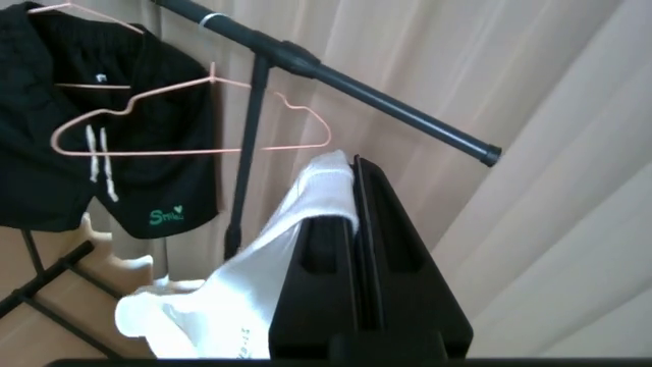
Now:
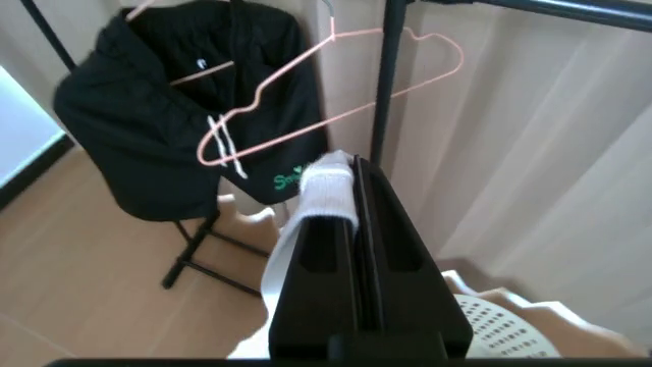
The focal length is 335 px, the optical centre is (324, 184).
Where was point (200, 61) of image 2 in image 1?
[99, 76]
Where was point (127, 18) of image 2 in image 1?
[30, 11]
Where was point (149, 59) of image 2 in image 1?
[41, 54]
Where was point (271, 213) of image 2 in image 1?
[149, 261]
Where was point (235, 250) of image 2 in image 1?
[95, 293]
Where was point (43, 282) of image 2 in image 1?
out of view
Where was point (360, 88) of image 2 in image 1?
[258, 147]
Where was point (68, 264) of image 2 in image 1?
out of view
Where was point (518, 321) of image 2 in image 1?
out of view
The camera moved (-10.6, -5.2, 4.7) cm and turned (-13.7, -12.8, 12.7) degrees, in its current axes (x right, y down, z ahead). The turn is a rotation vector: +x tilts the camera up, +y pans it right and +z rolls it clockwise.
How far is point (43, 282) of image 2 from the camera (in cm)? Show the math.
Match in image 1: out of view, so can't triangulate
Depth ≈ 141.4 cm
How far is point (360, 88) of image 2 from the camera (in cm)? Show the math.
Match in image 1: (258, 147)
Lens distortion: small
Without the rotation = (258, 147) rotated by (13.7, 12.8, -12.7) degrees = (316, 72)
Parallax in x = 316 − 360 = -44 px
Pixels from centre = 316 − 324 = -8 px
Depth = (focal length × move right − pixels from centre × move ahead) / parallax = (335 × (-10.6) − (-8) × 4.7) / (-44) = (-3551 − (-37.6)) / (-44) = -3513.4 / (-44) = 79.9 cm
